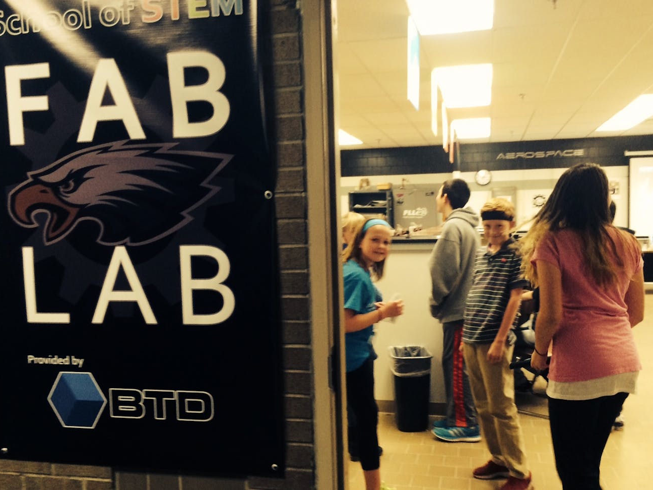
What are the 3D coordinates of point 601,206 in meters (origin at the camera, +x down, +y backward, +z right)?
(-0.14, -1.83, 1.02)

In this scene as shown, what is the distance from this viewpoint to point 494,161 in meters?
11.6

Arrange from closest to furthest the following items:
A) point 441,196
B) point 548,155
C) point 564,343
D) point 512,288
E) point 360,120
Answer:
point 564,343
point 512,288
point 441,196
point 360,120
point 548,155

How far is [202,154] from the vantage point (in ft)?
4.46

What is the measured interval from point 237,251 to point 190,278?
0.15 meters

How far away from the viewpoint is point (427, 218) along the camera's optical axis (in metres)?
11.6

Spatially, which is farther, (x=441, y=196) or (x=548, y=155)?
(x=548, y=155)

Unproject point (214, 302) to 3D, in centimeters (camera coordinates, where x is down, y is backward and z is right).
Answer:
(16, -137, -30)

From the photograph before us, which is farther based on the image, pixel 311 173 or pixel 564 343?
pixel 564 343

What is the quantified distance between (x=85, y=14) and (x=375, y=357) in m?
1.83

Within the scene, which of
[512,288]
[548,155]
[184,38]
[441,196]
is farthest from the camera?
[548,155]

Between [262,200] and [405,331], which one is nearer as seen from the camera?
[262,200]

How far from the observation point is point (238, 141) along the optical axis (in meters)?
1.34

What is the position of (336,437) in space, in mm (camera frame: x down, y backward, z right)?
(542, -1403, 28)

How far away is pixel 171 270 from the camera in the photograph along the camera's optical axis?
139 cm

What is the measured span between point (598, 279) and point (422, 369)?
1.97 metres

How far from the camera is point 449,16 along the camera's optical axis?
418 cm

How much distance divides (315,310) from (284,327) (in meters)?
0.10

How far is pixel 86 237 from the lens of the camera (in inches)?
56.5

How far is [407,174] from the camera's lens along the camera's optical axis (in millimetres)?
12173

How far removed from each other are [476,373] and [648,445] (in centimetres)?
150

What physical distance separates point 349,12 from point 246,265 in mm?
3370

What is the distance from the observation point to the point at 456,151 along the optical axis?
36.3ft
